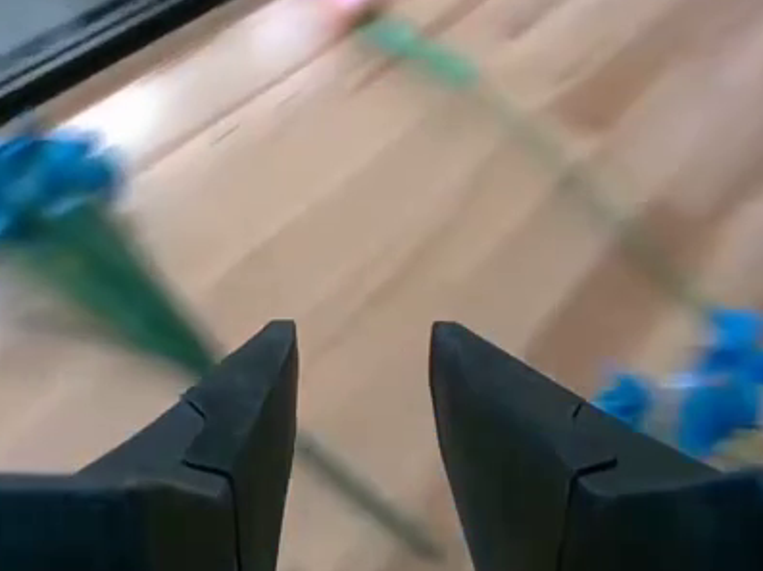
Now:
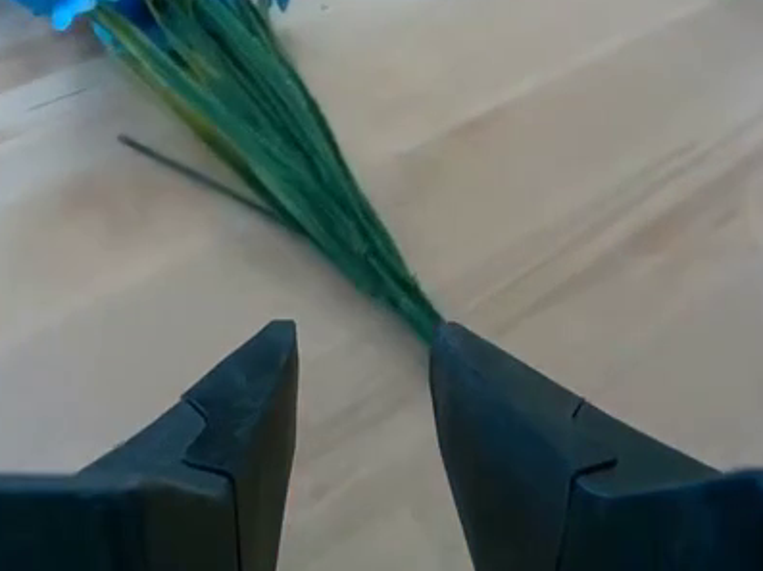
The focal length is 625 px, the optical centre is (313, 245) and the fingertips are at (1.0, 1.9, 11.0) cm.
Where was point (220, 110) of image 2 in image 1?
[82, 288]
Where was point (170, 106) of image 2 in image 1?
[49, 290]
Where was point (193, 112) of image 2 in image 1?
[66, 290]
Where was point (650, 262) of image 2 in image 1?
[383, 311]
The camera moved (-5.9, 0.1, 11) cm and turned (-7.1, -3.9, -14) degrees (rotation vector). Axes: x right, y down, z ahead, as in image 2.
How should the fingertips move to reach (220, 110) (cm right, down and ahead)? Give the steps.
In image 1: (82, 288)
Lens distortion: small
With the camera's turn undone = (82, 288) rotated by (7.1, 3.9, 14) degrees = (134, 160)
Parallax in x = 134 − 220 = -86 px
Pixels from centre = 134 − 313 = -179 px
Depth = (focal length × move right − pixels from centre × move ahead) ÷ parallax = (625 × (-5.9) − (-179) × 11) ÷ (-86) = (-3687.5 − (-1969)) ÷ (-86) = -1718.5 ÷ (-86) = 20.0 cm
Right of the camera = (x − centre x) × depth ÷ focal length = (220 − 313) × 20.0 ÷ 625 = -3.0 cm
Down from the camera = (y − centre y) × depth ÷ focal length = (110 − 245) × 20.0 ÷ 625 = -4.3 cm
From the fingertips = (right, down, depth) − fingertips = (-3.0, -4.3, 20.0) − (1.0, 1.9, 11.0) = (-4.0, -6.2, 9.0) cm
Is that point where the fingertips would close? no
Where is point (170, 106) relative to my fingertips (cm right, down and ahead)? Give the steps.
In image 1: (49, 290)
Lens distortion: small
With the camera's turn undone = (49, 290) rotated by (7.1, 3.9, 14) degrees = (103, 154)
Parallax in x = 103 − 170 = -67 px
Pixels from centre = 103 − 313 = -210 px
Depth = (focal length × move right − pixels from centre × move ahead) ÷ parallax = (625 × (-5.9) − (-210) × 11) ÷ (-67) = (-3687.5 − (-2310)) ÷ (-67) = -1377.5 ÷ (-67) = 20.6 cm
Right of the camera = (x − centre x) × depth ÷ focal length = (170 − 313) × 20.6 ÷ 625 = -4.7 cm
Down from the camera = (y − centre y) × depth ÷ focal length = (106 − 245) × 20.6 ÷ 625 = -4.6 cm
From the fingertips = (right, down, depth) − fingertips = (-4.7, -4.6, 20.6) − (1.0, 1.9, 11.0) = (-5.7, -6.5, 9.6) cm
Is that point where the fingertips would close? no
